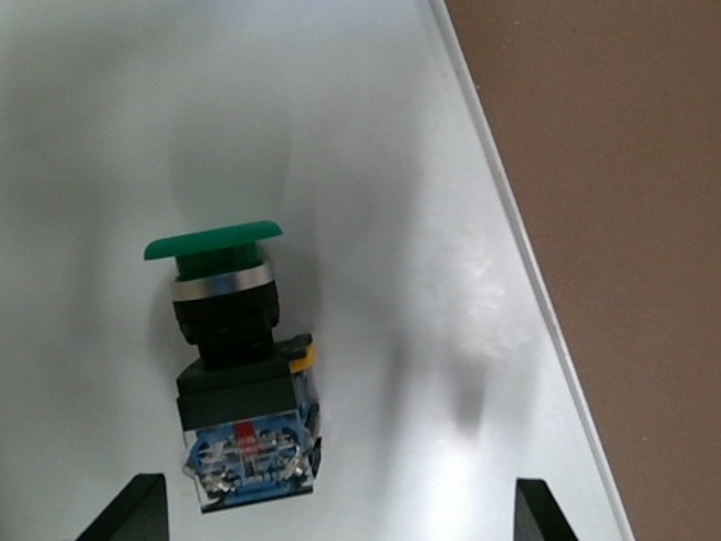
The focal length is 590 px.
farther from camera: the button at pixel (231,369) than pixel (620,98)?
no
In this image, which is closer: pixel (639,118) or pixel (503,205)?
pixel (503,205)
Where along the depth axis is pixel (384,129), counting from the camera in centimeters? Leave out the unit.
18.7
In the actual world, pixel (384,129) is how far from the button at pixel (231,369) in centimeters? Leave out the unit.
8.7
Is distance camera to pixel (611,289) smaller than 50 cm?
yes
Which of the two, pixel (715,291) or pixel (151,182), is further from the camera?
pixel (715,291)
